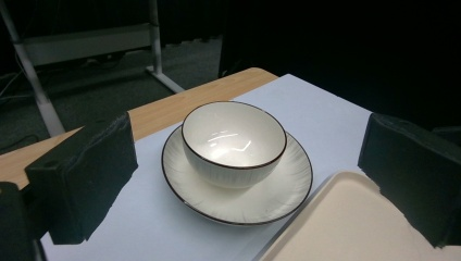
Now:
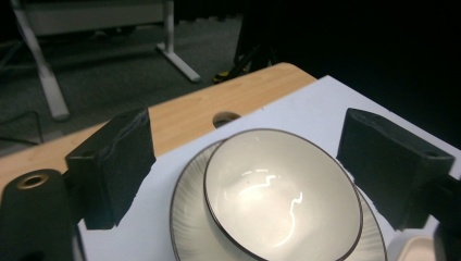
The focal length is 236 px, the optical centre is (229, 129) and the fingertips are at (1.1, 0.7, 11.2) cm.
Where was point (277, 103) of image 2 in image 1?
[245, 95]
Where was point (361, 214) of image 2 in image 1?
[285, 141]
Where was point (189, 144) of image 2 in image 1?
[174, 125]
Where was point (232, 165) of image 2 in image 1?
[201, 127]
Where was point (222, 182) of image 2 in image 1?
[196, 141]
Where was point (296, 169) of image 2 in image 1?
[246, 126]
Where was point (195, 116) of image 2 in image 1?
[179, 109]
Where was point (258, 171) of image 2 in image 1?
[221, 132]
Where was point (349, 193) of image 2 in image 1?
[279, 132]
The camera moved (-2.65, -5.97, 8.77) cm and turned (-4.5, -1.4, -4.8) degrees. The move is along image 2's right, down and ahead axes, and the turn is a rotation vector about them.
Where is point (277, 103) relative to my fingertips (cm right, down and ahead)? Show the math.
In image 1: (245, 95)
Lens distortion: small
Without the rotation = (245, 95) rotated by (4.5, 1.4, 4.8) degrees = (255, 77)
Shift in y = 77 − 103 = -26 px
Pixels from centre = 77 − 129 = -52 px
Depth = (focal length × move down − pixels from centre × move ahead) ÷ shift = (236 × (-5.97) − (-52) × 8.77) ÷ (-26) = (-1408.92 − (-456.04)) ÷ (-26) = -952.88 ÷ (-26) = 36.6 cm
Right of the camera = (x − centre x) × depth ÷ focal length = (277 − 229) × 36.6 ÷ 236 = 7.4 cm
Down from the camera = (y − centre y) × depth ÷ focal length = (103 − 129) × 36.6 ÷ 236 = -4.0 cm
From the fingertips = (right, down, depth) − fingertips = (7.4, -4.0, 36.6) − (1.1, 0.7, 11.2) = (6.3, -4.7, 25.4) cm
Would closing now pinch that exact spot? no
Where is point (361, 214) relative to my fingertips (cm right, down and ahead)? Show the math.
In image 1: (285, 141)
Lens distortion: small
Without the rotation = (285, 141) rotated by (4.5, 1.4, 4.8) degrees = (291, 127)
Shift in y = 127 − 214 = -87 px
Pixels from centre = 127 − 129 = -2 px
Depth = (focal length × move down − pixels from centre × move ahead) ÷ shift = (236 × (-5.97) − (-2) × 8.77) ÷ (-87) = (-1408.92 − (-17.54)) ÷ (-87) = -1391.38 ÷ (-87) = 16.0 cm
Right of the camera = (x − centre x) × depth ÷ focal length = (361 − 229) × 16.0 ÷ 236 = 8.9 cm
Down from the camera = (y − centre y) × depth ÷ focal length = (214 − 129) × 16.0 ÷ 236 = 5.8 cm
From the fingertips = (right, down, depth) − fingertips = (8.9, 5.8, 16.0) − (1.1, 0.7, 11.2) = (7.8, 5.1, 4.8) cm
Would closing now pinch that exact spot? no
